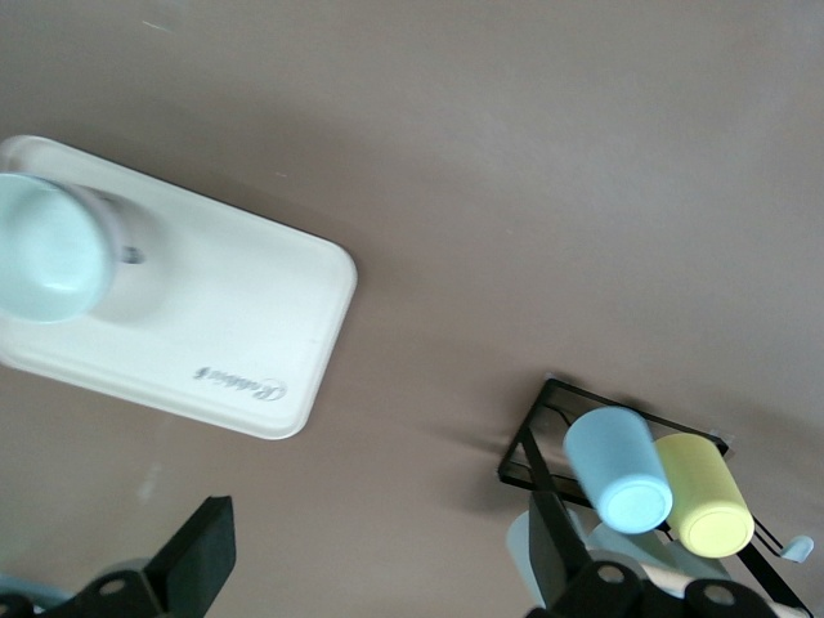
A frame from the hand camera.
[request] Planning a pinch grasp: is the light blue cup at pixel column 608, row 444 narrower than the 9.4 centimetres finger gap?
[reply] yes
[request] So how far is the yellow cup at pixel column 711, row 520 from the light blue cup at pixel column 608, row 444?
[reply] 9.6 centimetres
